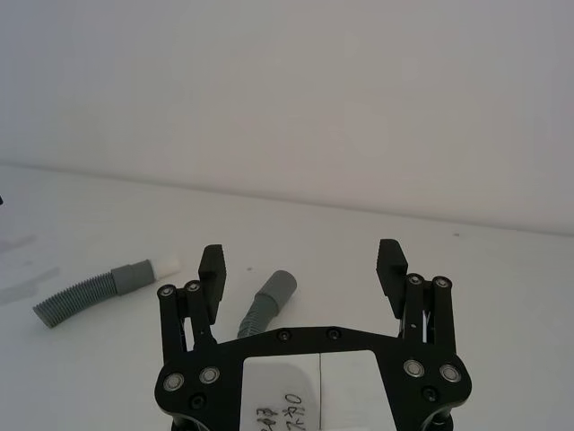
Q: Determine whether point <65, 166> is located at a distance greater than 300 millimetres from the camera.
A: Yes
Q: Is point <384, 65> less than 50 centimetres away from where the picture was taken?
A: Yes
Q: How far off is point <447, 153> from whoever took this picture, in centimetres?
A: About 42.1 centimetres
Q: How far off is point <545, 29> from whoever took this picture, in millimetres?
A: About 336 millimetres
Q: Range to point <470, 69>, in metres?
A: About 0.365 metres
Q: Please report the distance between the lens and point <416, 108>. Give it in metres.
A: About 0.398 metres
